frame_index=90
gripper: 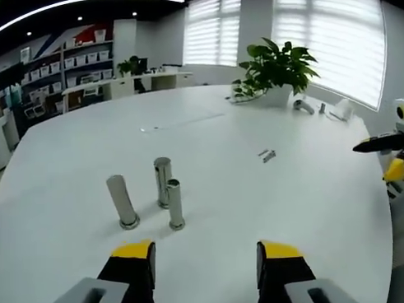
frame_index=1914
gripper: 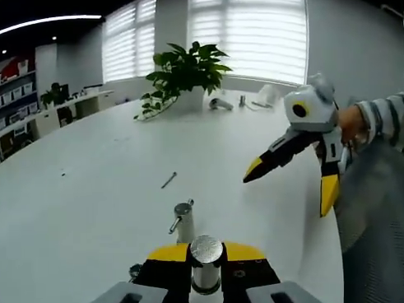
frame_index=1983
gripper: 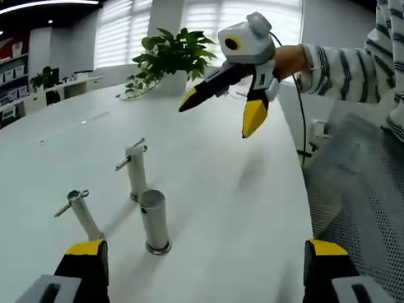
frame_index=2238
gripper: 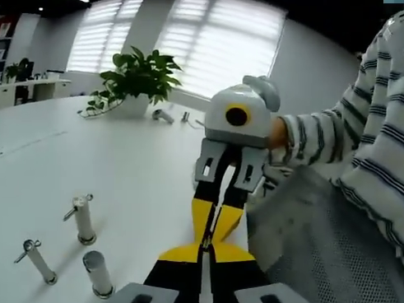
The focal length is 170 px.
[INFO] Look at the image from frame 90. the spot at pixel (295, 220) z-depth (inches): 8
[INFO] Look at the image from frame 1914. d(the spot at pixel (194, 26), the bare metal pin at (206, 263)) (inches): 113
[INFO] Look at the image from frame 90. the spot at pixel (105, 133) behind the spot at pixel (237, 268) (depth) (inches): 11
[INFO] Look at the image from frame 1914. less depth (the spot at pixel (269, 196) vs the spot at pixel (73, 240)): spot at pixel (73, 240)
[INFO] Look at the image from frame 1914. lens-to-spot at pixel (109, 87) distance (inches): 133
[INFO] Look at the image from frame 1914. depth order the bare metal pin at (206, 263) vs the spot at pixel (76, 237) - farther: spot at pixel (76, 237)
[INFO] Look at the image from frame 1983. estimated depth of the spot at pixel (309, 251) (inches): 3
